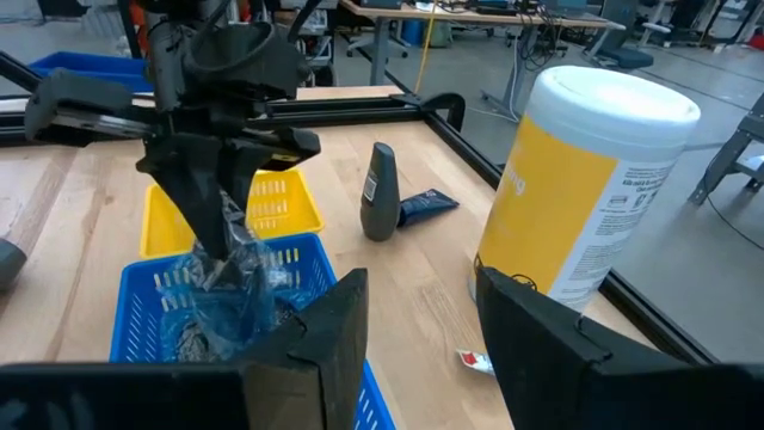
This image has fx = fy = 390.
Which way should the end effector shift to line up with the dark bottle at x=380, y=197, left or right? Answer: left
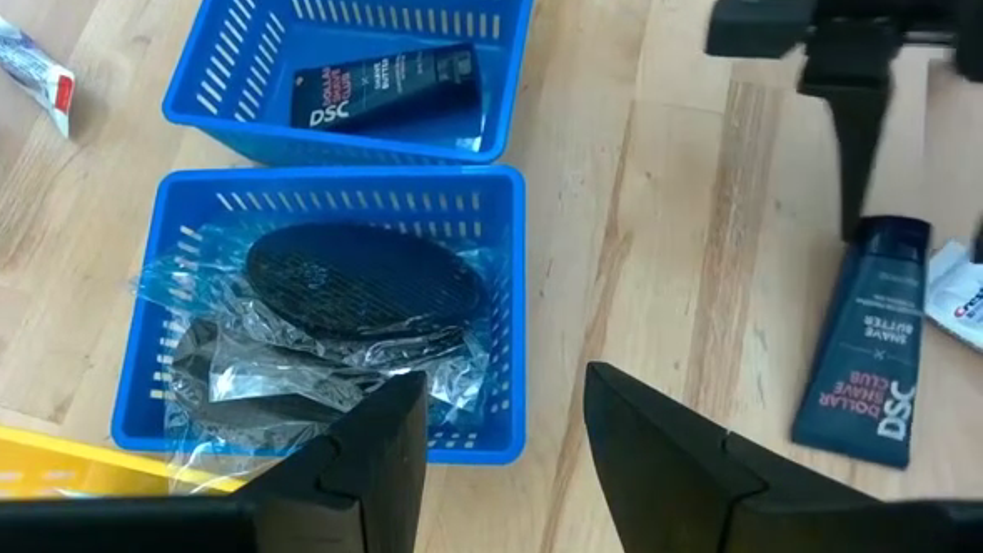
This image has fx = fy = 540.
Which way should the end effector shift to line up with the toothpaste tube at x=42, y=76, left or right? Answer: left
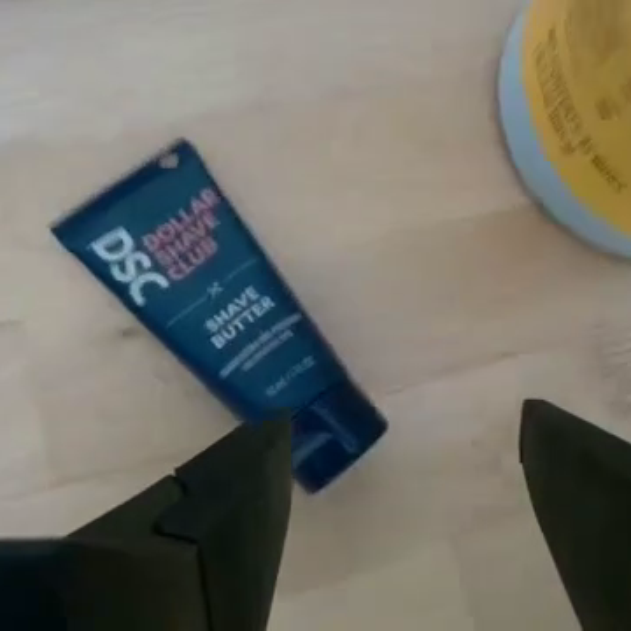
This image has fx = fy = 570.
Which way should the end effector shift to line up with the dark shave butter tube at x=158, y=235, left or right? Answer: left
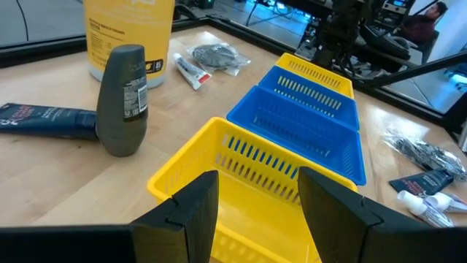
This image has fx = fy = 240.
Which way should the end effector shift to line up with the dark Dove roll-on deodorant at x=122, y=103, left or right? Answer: left
